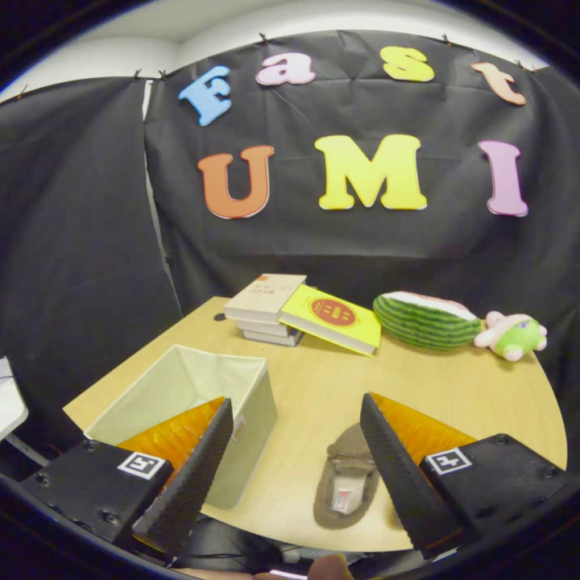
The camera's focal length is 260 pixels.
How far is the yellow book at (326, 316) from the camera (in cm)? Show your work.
Real size ≈ 27.1 cm
Edge pixels: (287, 301), (380, 337)
Size in the image = √((380 - 287)² + (337 - 301)²) = 100 px
Depth = focal length × real size / size in the image = 260 × 27.1 / 100 = 70.5 cm
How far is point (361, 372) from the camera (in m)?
0.579
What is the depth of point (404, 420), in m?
0.106
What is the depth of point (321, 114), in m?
0.696
